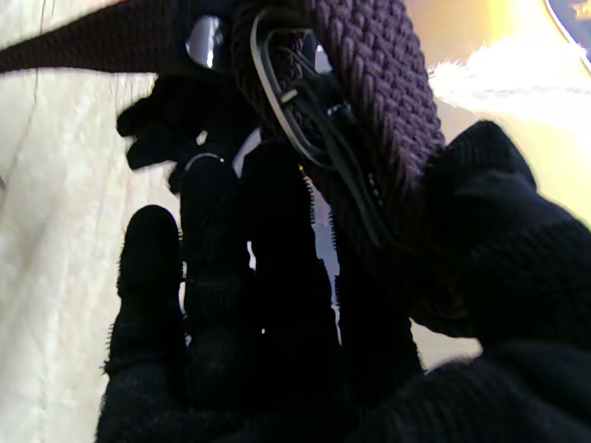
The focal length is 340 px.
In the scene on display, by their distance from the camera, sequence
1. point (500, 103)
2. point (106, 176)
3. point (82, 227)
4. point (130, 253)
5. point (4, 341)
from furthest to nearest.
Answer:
point (500, 103) > point (106, 176) > point (82, 227) > point (4, 341) > point (130, 253)

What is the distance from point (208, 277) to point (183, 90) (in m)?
0.115

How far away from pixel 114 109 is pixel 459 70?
582 mm

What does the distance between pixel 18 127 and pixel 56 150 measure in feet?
0.116

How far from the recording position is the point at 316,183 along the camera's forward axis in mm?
99

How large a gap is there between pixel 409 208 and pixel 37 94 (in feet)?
0.964

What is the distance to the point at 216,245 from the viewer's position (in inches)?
3.78

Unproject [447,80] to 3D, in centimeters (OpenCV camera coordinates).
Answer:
(27.6, -25.7, 60.8)

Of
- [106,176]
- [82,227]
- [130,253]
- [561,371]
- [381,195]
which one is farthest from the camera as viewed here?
[106,176]

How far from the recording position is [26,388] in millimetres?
241

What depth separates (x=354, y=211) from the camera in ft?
0.298

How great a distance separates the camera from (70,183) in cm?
28.4

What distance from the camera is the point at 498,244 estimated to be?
0.202ft

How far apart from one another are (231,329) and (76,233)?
0.863 feet

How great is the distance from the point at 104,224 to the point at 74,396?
0.504 ft

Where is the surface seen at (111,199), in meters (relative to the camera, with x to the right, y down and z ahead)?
(-0.185, -0.023, 0.337)

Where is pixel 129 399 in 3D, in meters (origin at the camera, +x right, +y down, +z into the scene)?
(-0.042, 0.045, 0.084)

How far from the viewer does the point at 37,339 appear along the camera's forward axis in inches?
9.86

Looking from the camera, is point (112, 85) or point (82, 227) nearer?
point (82, 227)

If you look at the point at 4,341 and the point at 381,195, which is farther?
the point at 4,341

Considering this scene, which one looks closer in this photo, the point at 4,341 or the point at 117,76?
the point at 4,341

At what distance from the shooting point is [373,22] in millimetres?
77

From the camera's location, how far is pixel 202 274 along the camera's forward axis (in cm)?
9.6
